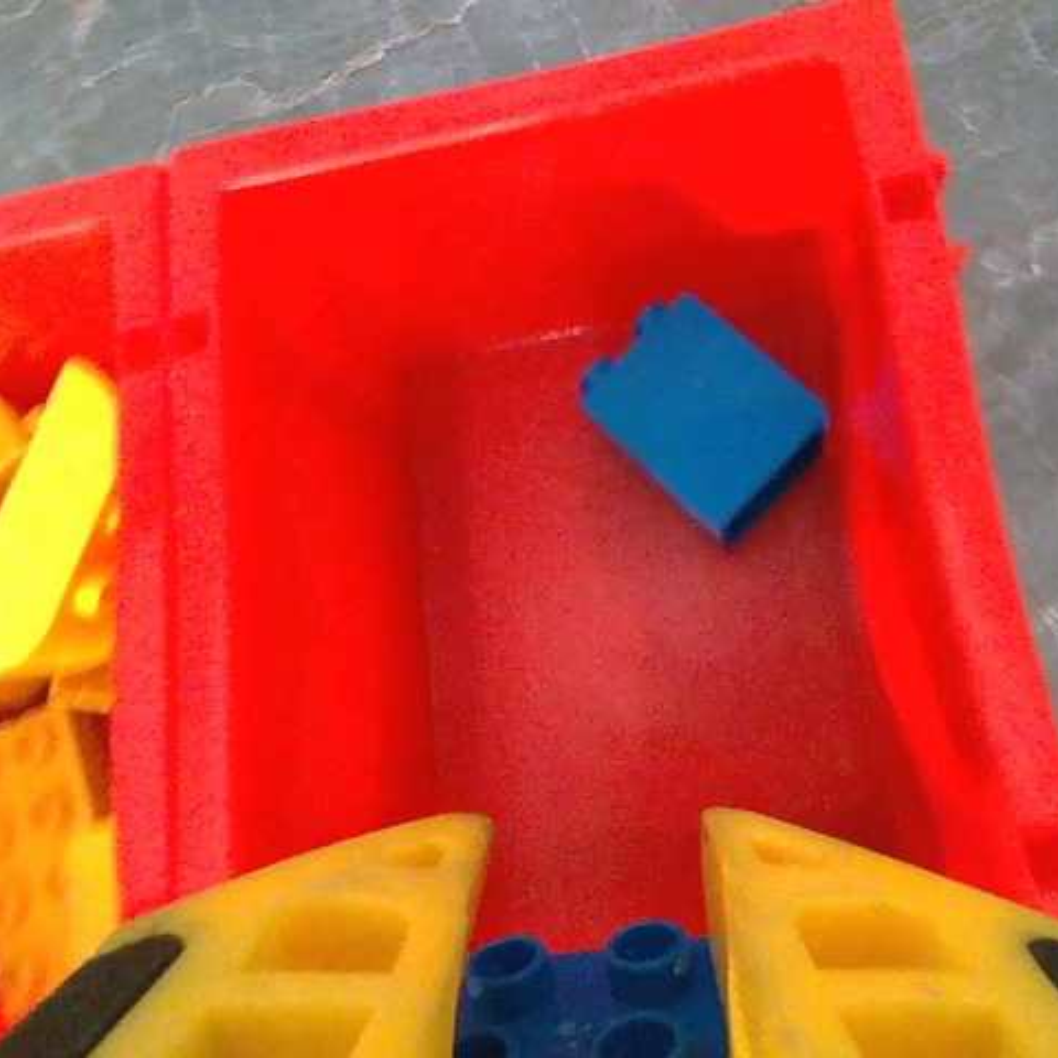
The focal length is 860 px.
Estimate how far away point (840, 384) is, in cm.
17.1
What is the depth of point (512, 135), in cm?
13.6
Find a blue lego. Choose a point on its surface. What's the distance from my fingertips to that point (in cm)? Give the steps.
Where the fingertips would meet: pixel (605, 845), depth ≈ 9.3 cm
Blue lego: pixel (693, 402), depth ≈ 16.7 cm
Forward = object depth - fingertip depth = 16.7 - 9.3 = 7.4 cm
Right of the fingertips ≈ 1.7 cm
Down from the fingertips ≈ -5.8 cm
Straight-line distance = √(forward² + right² + down²) = √(7.4² + 1.7² + (-5.8)²) = 9.6 cm
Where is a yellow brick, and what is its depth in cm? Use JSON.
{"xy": [27, 781], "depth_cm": 19.9}
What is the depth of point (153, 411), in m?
0.135
